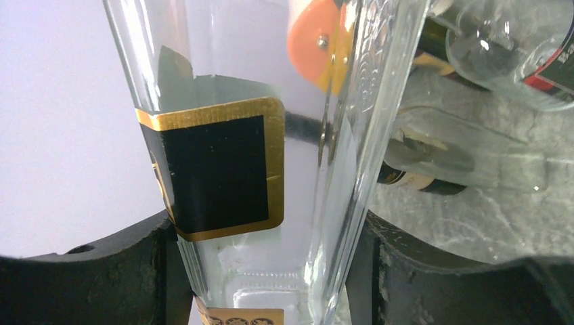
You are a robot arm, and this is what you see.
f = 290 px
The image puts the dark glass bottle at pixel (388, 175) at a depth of 0.354 meters.
